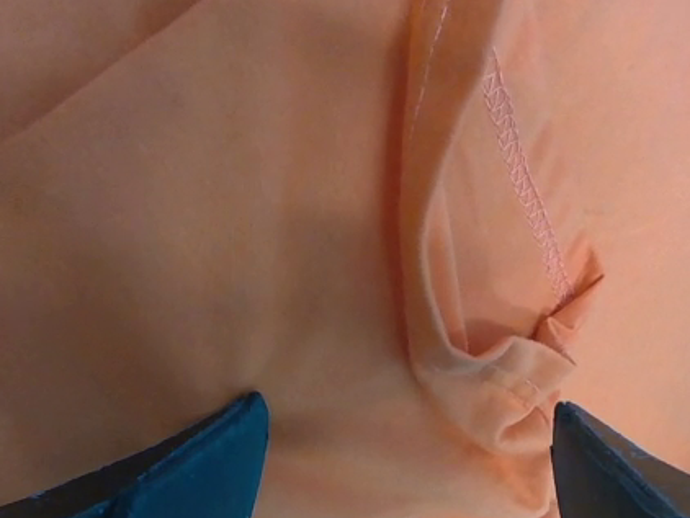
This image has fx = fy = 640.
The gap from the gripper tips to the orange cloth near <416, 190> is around 2 inches.
